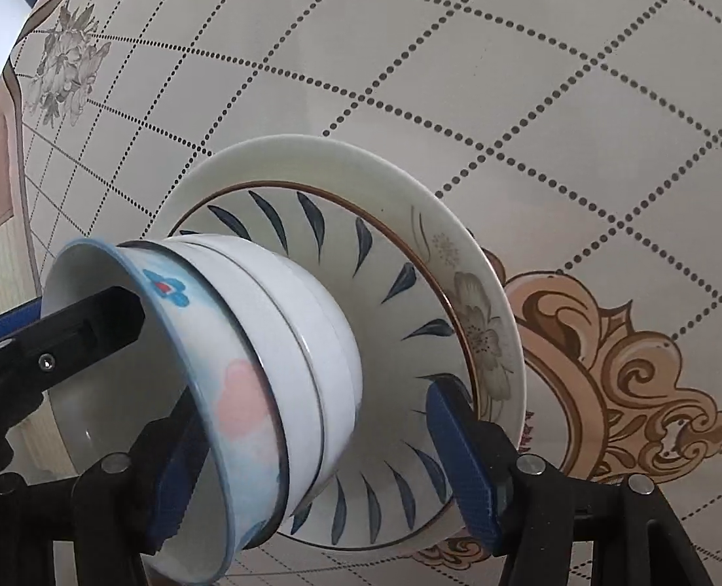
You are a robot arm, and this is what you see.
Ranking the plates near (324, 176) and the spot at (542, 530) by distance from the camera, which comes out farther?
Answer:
Looks like the plates near (324, 176).
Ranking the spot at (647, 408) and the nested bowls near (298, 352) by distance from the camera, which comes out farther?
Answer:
Looks like the spot at (647, 408).
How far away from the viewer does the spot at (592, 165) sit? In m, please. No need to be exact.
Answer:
Close to 0.14 m.
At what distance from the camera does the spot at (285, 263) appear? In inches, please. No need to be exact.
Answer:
5 in or so.
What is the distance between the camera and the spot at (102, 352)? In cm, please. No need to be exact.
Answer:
Close to 10 cm.
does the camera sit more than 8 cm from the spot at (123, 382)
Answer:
yes
